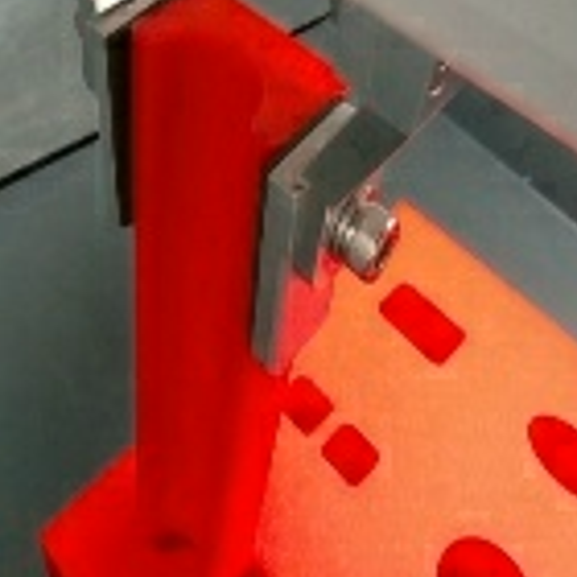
In this picture, how far from the camera is the spot at pixel column 150, row 529 in centimeters? No need to be exact. 23
Compared with the spot at pixel column 302, row 323, is the spot at pixel column 335, row 319 farther from the camera? (yes/no) yes
how far between the spot at pixel column 150, row 529 and the spot at pixel column 302, row 323
(Unit: centimeters) No need to be exact. 13
